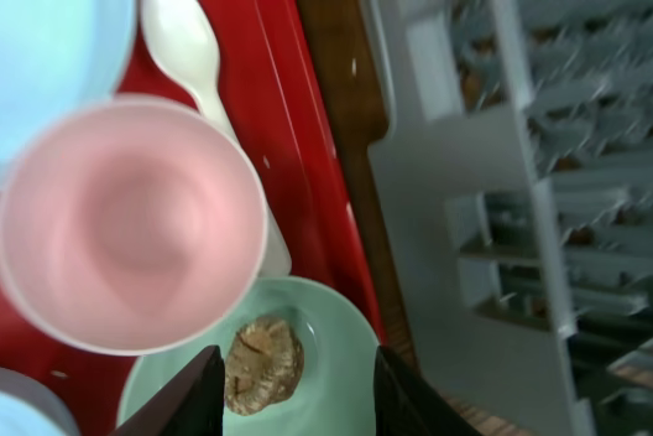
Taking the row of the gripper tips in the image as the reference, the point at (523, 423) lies below it.
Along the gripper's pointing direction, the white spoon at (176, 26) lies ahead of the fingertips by 0.139 m.
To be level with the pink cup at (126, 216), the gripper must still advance 0.097 m.
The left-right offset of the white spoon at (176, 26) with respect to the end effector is 0.059 m left.
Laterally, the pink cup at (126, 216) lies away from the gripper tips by 0.081 m left.
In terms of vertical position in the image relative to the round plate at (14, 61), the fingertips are further down.
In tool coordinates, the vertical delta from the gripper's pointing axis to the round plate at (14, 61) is 0.060 m up.
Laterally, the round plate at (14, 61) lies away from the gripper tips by 0.125 m left.
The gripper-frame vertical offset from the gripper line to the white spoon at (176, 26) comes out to 0.073 m up.
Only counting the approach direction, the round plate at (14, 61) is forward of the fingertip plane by 0.115 m.
